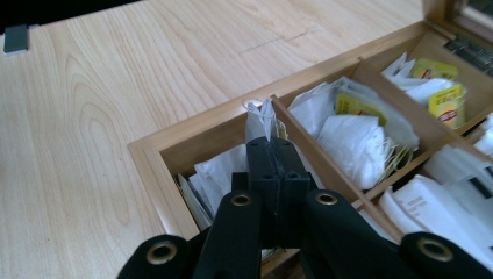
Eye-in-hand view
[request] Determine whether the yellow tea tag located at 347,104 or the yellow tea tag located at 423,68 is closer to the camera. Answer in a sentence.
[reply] The yellow tea tag located at 347,104 is nearer.
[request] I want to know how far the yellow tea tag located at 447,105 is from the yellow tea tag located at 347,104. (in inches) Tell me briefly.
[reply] Around 2.9 inches.
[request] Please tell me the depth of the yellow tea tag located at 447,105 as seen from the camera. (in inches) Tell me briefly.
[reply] Close to 6.6 inches.
